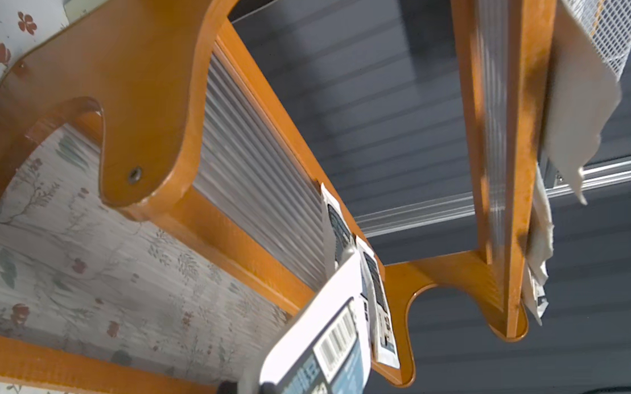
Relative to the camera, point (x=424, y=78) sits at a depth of 61.3 cm.
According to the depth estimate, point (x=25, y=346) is 19.3 cm from the camera.
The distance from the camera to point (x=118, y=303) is 29.0 cm.
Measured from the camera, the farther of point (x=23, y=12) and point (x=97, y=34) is point (x=23, y=12).
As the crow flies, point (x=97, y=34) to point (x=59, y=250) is 14.8 cm.
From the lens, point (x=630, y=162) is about 80.6 cm away.
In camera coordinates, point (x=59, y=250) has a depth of 24.8 cm.
